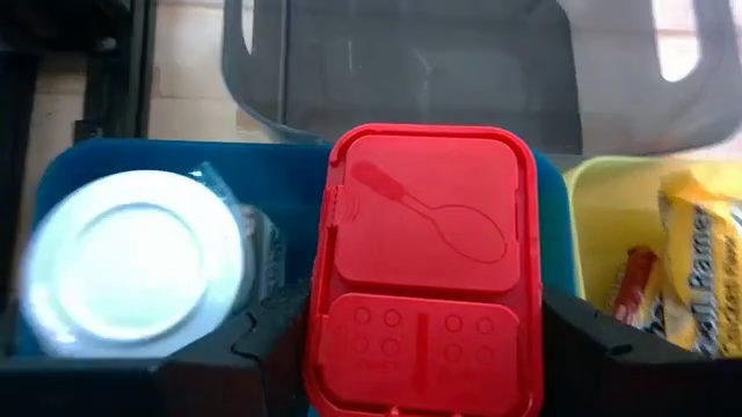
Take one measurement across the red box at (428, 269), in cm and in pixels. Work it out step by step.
Actual size ≈ 4.6 cm
Opposite edges: (315, 270), (540, 269)
Size in the image = √((540 − 315)² + (270 − 269)²) = 225 px
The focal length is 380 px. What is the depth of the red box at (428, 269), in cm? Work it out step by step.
Distance = focal length × actual size ÷ size in the image = 380 × 4.6 ÷ 225 = 7.8 cm
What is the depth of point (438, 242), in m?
0.076
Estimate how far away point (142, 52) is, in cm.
19.5
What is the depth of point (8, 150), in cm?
17.9
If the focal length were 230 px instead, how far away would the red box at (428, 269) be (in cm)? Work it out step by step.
Distance = focal length × actual size ÷ size in the image = 230 × 4.6 ÷ 225 = 4.7 cm
